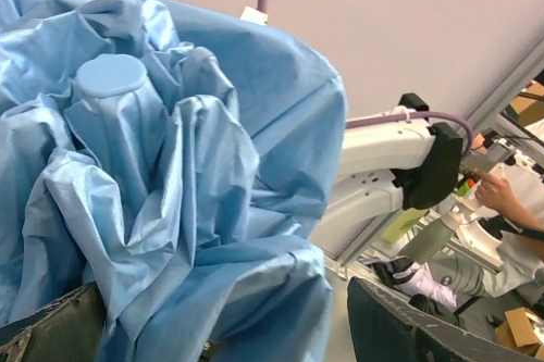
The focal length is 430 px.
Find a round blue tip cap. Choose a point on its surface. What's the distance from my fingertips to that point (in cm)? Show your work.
Where the fingertips would meet: pixel (224, 291), depth ~ 14.9 cm
Round blue tip cap: pixel (109, 75), depth ~ 14.2 cm
Forward = object depth - fingertip depth = 14.2 - 14.9 = -0.7 cm
Right of the fingertips ~ -3.9 cm
Down from the fingertips ~ -7.3 cm
Straight-line distance = sqrt(forward**2 + right**2 + down**2) = sqrt((-0.7)**2 + (-3.9)**2 + (-7.3)**2) = 8.3 cm
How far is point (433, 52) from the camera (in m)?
0.684
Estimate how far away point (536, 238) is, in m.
1.297
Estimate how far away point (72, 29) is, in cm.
15.9
